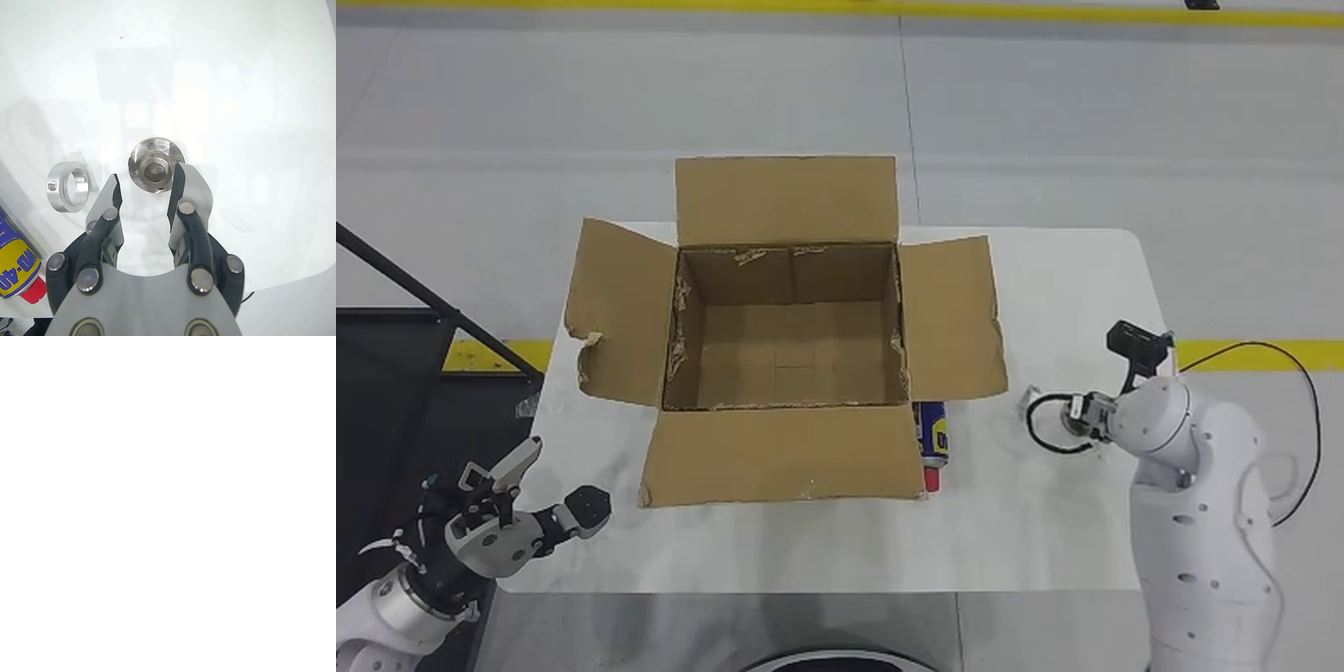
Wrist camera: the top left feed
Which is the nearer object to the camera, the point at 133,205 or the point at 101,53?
the point at 101,53

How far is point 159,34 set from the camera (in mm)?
115

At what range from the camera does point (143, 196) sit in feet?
0.557

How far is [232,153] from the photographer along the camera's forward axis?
15.2 cm

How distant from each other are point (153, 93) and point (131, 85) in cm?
2.1

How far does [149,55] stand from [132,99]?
37mm

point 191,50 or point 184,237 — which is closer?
point 184,237

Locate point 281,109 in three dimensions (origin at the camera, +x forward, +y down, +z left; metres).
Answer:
(0.137, -0.051, -0.099)

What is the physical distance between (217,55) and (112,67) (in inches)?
3.40

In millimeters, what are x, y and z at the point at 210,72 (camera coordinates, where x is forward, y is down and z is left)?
(126, -78, -35)

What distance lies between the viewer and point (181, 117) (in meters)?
0.139

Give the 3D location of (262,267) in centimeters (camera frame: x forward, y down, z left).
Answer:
(20.9, 13.2, -12.5)

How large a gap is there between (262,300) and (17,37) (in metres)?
0.473

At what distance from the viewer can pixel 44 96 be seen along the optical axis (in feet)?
0.426

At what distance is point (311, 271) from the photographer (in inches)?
8.46

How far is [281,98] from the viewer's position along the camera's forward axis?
13.4 cm

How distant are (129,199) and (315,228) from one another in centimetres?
22.2

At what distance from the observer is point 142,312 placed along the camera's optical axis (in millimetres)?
49

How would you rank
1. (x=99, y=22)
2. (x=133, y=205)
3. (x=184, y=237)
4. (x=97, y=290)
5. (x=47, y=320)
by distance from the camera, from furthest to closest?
(x=47, y=320) > (x=133, y=205) > (x=99, y=22) > (x=184, y=237) > (x=97, y=290)

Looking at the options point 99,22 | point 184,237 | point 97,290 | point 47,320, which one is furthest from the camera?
point 47,320

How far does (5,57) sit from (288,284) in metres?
0.463

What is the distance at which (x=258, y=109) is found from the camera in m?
0.137

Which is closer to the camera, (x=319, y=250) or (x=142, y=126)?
(x=142, y=126)
